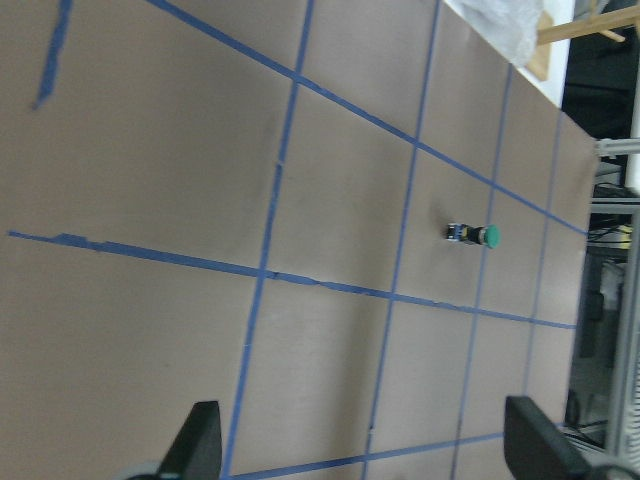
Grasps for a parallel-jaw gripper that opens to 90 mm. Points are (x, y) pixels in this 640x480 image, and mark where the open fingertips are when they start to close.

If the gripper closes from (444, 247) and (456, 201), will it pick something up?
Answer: No

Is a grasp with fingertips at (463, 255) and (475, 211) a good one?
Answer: Yes

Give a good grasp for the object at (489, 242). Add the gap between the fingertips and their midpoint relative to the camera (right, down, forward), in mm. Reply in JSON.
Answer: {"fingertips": [[465, 250], [473, 217]], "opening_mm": 50, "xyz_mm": [213, -12, 672]}

